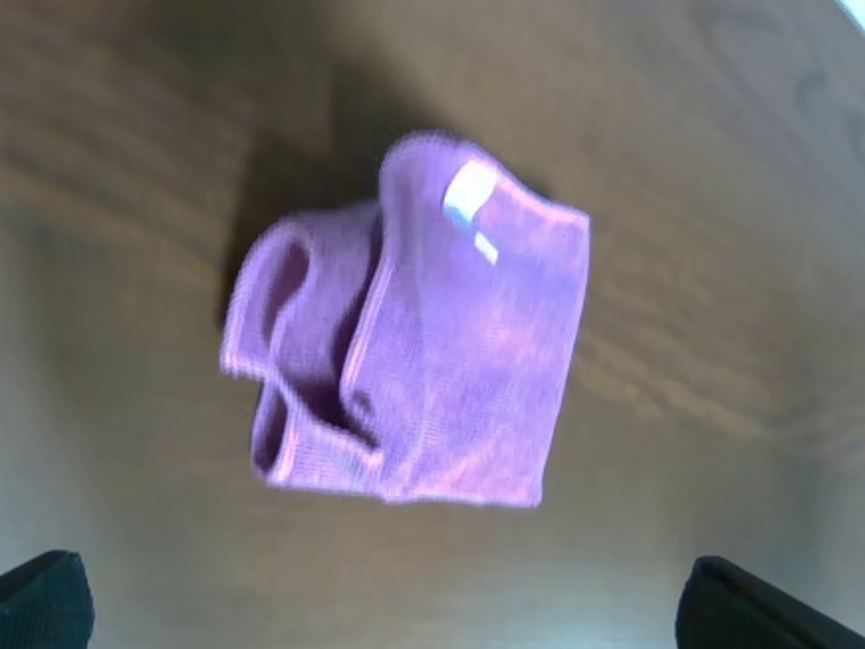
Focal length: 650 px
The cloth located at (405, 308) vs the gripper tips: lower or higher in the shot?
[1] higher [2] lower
[1] higher
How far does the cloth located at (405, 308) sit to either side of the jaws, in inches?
0.4 in right
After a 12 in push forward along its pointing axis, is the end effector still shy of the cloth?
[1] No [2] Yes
[1] No
